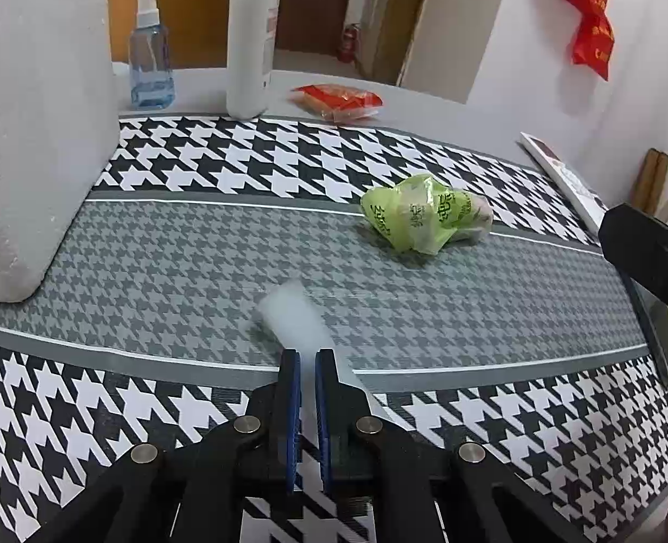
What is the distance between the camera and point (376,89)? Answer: Roughly 38.4 centimetres from the viewpoint.
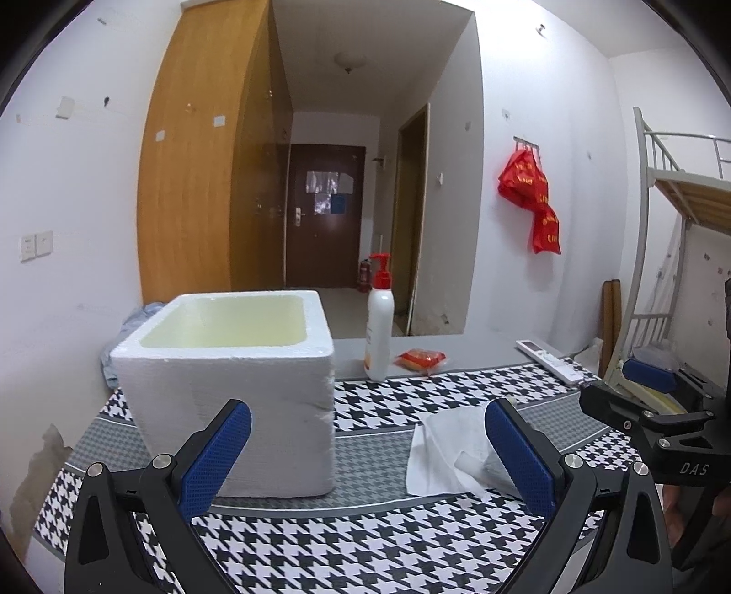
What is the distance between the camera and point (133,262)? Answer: Roughly 113.3 centimetres from the viewpoint.
